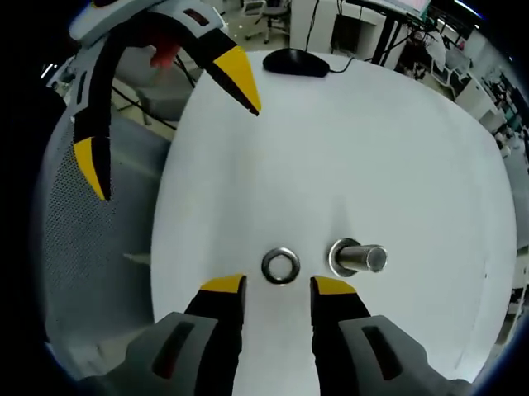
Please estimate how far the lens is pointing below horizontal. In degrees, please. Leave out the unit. 72
